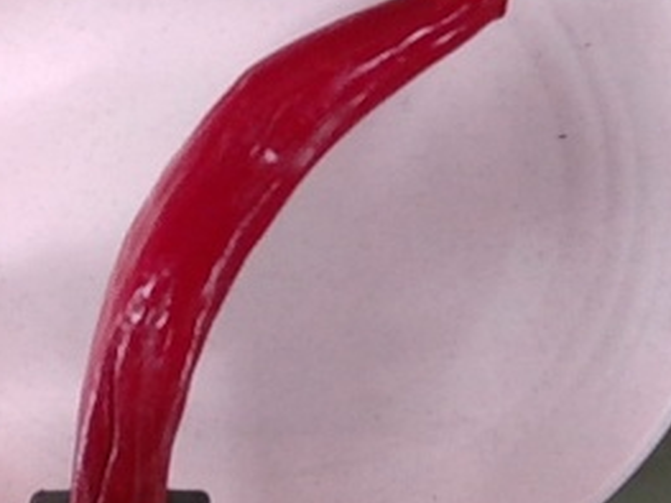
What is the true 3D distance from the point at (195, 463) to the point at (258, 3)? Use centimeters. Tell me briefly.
Approximately 11.9 cm.
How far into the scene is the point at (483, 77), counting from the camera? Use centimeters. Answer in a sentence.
That's 21.3 cm.
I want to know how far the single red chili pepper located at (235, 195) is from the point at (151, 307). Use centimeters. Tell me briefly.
About 2.1 cm, straight-line.
